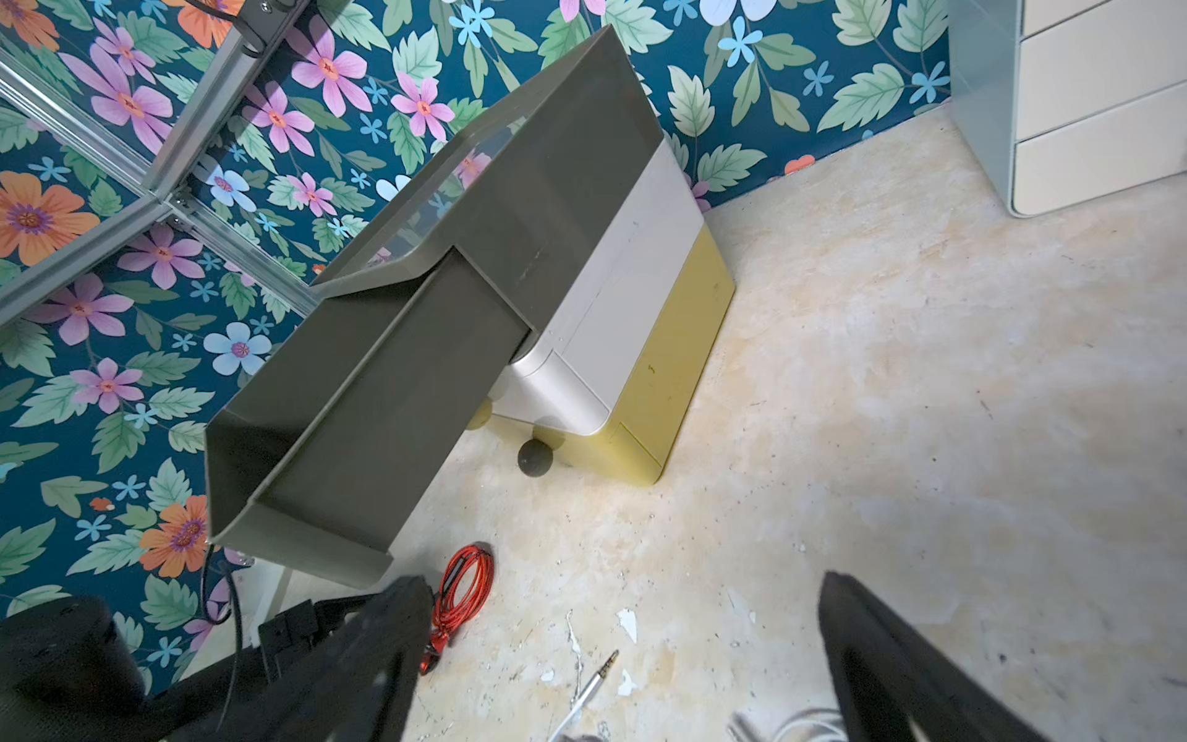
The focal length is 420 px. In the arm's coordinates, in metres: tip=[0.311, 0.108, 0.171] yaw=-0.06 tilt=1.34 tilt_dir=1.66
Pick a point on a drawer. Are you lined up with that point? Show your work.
Drawer: at (1065, 68)
Spot straight below the gripper: (809, 726)
Gap right in the image: about 0.229 m
Gap up in the image: about 0.221 m
Image right, in the arm's axes = (cos(yaw), sin(yaw)) = (cos(-0.06), sin(-0.06)) = (0.998, -0.060)
Image up, in the arm's axes = (-sin(yaw), cos(yaw)) = (0.060, 0.998)
Move = gap right * image right + gap up * image up = 0.229 * (0.998, -0.060) + 0.221 * (0.060, 0.998) = (0.242, 0.207) m
Goal = tip + move = (0.311, 0.108) + (0.242, 0.207) = (0.553, 0.315) m
Length of the move = sqrt(0.242^2 + 0.207^2) = 0.318 m
Lined up (within 0.02 m)? 0.318 >= 0.02, so no
